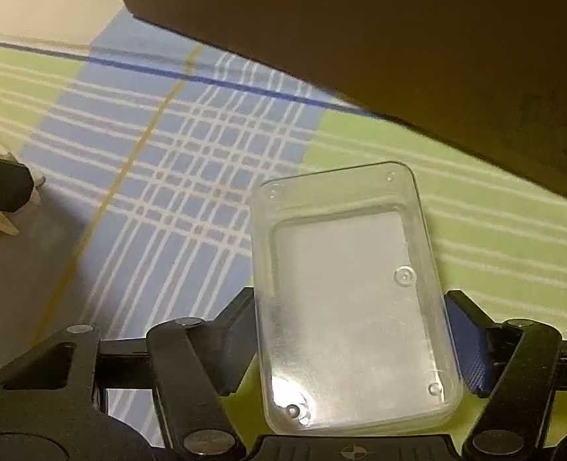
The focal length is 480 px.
- Which one is closer up, pixel <89, 336> or pixel <11, 77>?
- The nearer one is pixel <89, 336>.
- Quick one: depth of pixel <334, 272>?
- I'd estimate 14.8 cm.
- Verify: pixel <417, 236> has smaller depth from the camera than pixel <95, 31>. Yes or no?
- Yes.
- Give me the depth of pixel <448, 22>.
- Depth: 13.7 cm.
- Give me the range from the camera to pixel <243, 414>.
- It's about 14.3 cm away.
- How far is it from pixel <448, 22> over to pixel <89, 336>?
- That's roughly 13.2 cm.
